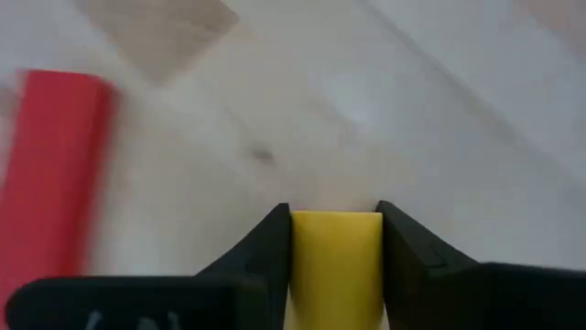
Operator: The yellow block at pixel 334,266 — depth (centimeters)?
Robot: 8.7
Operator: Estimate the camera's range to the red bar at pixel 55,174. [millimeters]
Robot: 99
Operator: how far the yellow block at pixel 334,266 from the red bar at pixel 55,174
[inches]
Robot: 3.8
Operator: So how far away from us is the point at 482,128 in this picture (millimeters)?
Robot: 118
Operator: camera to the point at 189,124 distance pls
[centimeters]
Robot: 11.3
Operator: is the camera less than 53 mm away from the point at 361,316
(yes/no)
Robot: no
